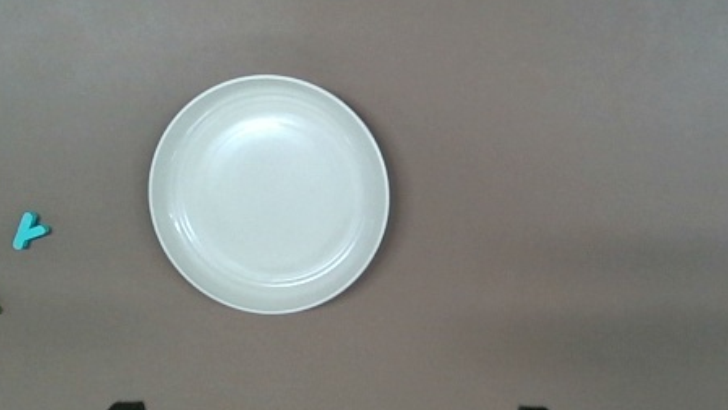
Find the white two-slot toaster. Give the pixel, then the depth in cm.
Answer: no white two-slot toaster in this image
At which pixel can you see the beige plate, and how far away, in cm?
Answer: (269, 193), 53.2 centimetres
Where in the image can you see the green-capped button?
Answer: not found
